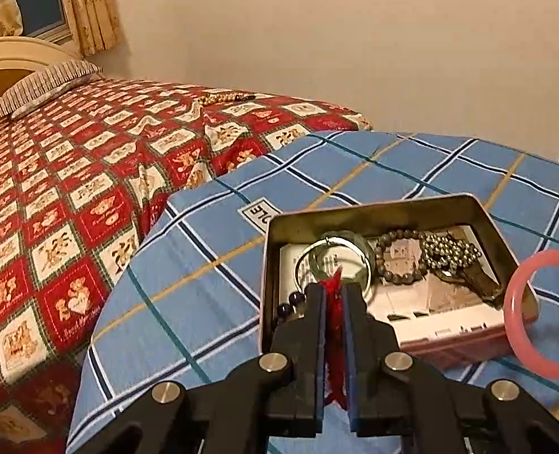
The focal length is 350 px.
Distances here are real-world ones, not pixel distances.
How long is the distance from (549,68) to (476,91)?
320mm

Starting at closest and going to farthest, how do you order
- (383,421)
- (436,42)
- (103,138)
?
(383,421)
(103,138)
(436,42)

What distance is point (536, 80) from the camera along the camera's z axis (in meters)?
0.909

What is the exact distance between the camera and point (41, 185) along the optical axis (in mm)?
610

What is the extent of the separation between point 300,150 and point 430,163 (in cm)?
17.7

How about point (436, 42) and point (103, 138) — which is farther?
point (436, 42)

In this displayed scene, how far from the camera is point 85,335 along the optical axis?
34.1 centimetres

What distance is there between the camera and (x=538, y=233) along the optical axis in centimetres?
28.8

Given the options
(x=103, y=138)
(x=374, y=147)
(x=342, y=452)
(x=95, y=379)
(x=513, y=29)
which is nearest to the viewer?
(x=342, y=452)

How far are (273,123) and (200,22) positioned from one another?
1.795 metres

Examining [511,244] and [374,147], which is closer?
[511,244]

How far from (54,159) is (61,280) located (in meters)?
0.507

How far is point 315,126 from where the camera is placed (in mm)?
594

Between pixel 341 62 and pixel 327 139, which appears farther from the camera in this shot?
pixel 341 62

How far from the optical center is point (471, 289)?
266 mm

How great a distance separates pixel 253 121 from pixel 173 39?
2.114m

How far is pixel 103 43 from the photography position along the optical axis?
5.812ft

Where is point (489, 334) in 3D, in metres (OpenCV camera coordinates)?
(0.137, 0.075, 0.192)

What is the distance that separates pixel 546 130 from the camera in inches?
38.78

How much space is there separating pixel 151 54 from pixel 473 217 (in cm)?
247.9

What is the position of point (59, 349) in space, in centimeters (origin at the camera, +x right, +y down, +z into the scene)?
(-25.5, 14.1, 32.0)

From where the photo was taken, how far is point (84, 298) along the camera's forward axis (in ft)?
1.168

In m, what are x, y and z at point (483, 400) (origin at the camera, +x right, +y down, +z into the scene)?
(0.043, 0.040, 0.060)
